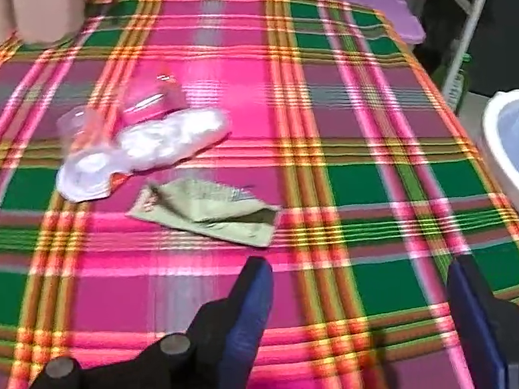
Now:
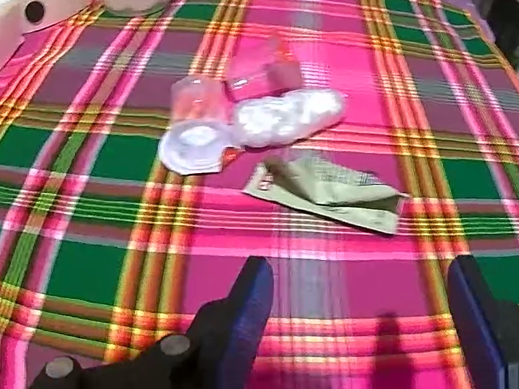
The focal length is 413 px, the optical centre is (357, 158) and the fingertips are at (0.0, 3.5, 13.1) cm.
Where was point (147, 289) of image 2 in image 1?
[45, 310]
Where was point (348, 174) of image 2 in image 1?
[221, 190]
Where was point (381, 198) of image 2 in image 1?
[251, 212]
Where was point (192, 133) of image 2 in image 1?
[87, 161]
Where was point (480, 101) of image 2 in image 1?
[378, 102]
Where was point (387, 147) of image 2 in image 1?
[271, 159]
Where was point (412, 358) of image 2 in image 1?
[281, 369]
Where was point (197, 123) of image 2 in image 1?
[90, 151]
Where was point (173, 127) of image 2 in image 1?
[70, 157]
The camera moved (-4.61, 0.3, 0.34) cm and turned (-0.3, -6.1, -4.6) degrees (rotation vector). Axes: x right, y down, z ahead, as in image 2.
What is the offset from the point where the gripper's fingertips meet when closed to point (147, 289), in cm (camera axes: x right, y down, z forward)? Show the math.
Same point in image 1: (45, 310)
Lens distortion: too large to triangulate
Depth by eye ≈ 15.6 cm
Right of the camera ≈ -9.1 cm
Down from the camera ≈ 5.7 cm
From the fingertips = (right, down, depth) - fingertips = (-9.1, 5.7, 15.6) - (0.0, 3.5, 13.1) = (-9.1, 2.2, 2.5) cm
If I closed now, would that point be between the fingertips? no
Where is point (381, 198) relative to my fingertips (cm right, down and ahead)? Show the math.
Same point in image 1: (251, 212)
Lens distortion: small
With the camera's turn undone = (251, 212) rotated by (0.3, 6.1, 4.6) degrees = (293, 202)
Disparity in x = 293 - 381 = -88 px
Pixels from centre = 293 - 357 = -64 px
Depth = (focal length · move right - pixels from centre · move ahead) / disparity = (413 · (-4.61) - (-64) · 0.34) / (-88) = (-1903.93 - (-21.76)) / (-88) = -1882.17 / (-88) = 21.4 cm
Right of the camera = (x - centre x) · depth / focal length = (381 - 357) · 21.4 / 413 = 1.2 cm
Down from the camera = (y - centre y) · depth / focal length = (198 - 158) · 21.4 / 413 = 2.1 cm
From the fingertips = (right, down, depth) - fingertips = (1.2, 2.1, 21.4) - (0.0, 3.5, 13.1) = (1.2, -1.4, 8.3) cm
If I closed now, would that point be between the fingertips? no
